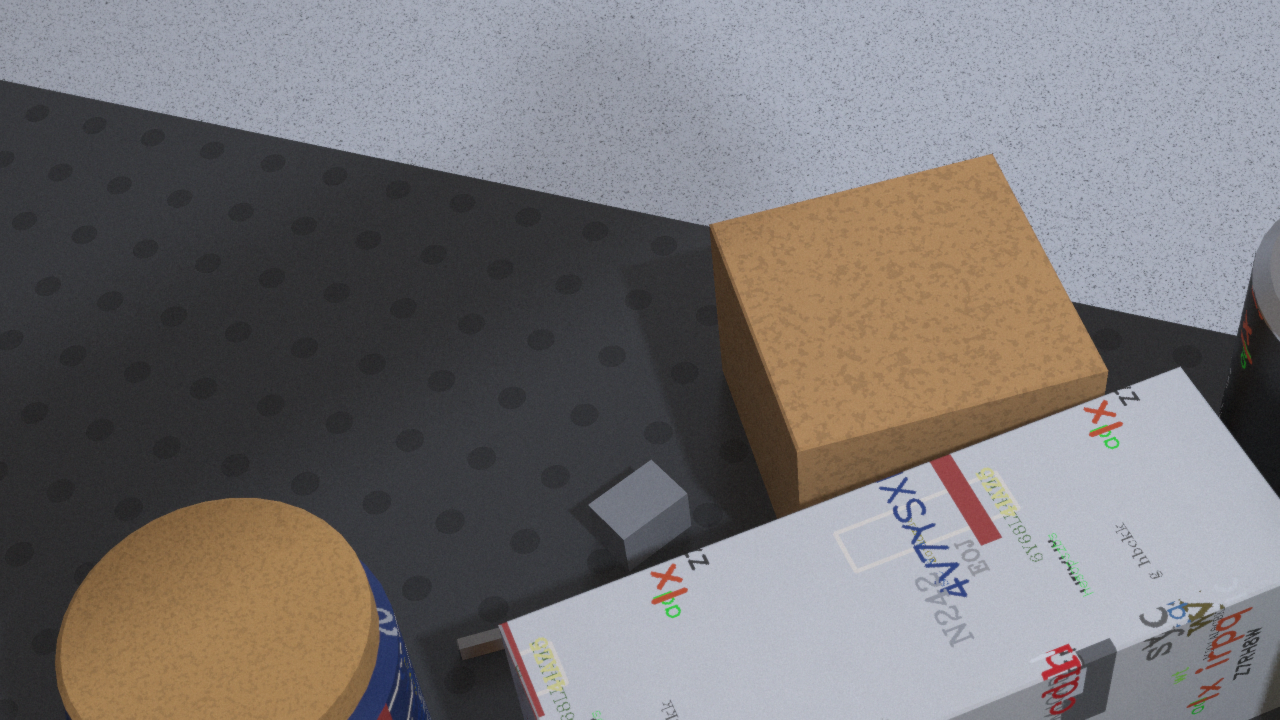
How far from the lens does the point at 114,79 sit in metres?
1.84

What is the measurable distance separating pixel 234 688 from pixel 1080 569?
8.63 inches

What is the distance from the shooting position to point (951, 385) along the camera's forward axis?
56.0 centimetres

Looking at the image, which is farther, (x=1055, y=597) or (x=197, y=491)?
(x=197, y=491)

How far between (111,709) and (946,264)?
272 millimetres

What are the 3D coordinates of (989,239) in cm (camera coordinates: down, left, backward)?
(-3.6, -10.6, -59.4)

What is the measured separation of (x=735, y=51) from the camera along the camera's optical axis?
1791mm

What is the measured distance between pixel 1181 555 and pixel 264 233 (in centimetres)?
36.4

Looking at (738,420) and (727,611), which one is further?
(738,420)

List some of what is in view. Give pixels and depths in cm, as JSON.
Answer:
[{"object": "box", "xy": [892, 329], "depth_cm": 57.5}]

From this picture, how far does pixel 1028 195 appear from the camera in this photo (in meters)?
1.65

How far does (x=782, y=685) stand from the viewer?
1.650 ft

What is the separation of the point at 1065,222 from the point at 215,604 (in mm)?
1231

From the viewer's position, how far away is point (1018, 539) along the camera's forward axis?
524 millimetres

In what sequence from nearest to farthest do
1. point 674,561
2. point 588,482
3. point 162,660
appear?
point 162,660
point 674,561
point 588,482

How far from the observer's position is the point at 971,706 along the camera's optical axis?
19.47 inches

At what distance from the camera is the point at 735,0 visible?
1.83 m

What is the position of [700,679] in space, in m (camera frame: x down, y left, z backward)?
(0.082, -0.016, -0.506)
